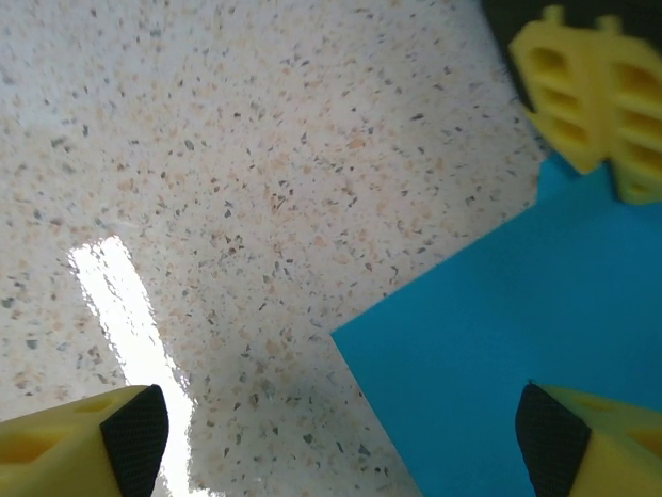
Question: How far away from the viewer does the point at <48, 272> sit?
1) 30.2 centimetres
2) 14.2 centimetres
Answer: 2

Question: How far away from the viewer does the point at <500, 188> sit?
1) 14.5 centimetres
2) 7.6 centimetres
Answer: 1

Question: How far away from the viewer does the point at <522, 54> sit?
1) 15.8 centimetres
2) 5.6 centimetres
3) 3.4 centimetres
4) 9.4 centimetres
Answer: 4

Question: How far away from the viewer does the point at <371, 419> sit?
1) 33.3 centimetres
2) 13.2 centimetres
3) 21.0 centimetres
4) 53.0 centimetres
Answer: 2

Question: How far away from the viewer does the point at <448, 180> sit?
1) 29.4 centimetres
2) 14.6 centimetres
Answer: 2

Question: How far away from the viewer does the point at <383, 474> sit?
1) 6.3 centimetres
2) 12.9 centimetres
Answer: 2

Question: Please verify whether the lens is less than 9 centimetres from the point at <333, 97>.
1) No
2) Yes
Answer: 1

